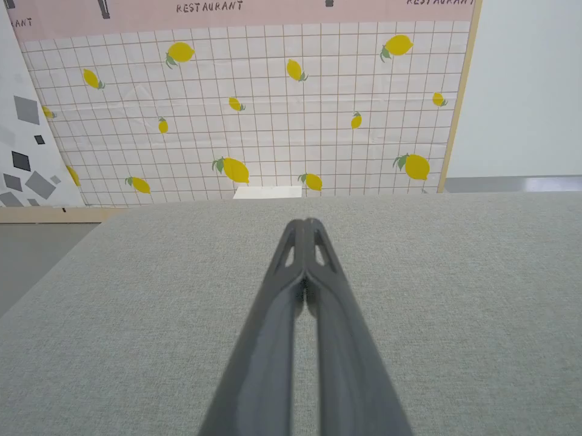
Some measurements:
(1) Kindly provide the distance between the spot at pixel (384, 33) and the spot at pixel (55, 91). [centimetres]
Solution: Around 96.2 cm
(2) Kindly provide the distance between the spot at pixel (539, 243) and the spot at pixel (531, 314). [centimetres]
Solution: Around 12.6 cm
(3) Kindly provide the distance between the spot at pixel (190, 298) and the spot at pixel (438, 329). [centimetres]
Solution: Around 22.5 cm
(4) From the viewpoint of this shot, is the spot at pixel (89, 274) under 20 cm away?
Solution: No
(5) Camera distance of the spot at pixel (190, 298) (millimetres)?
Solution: Around 291 mm
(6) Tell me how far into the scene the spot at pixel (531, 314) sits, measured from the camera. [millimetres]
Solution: Around 248 mm
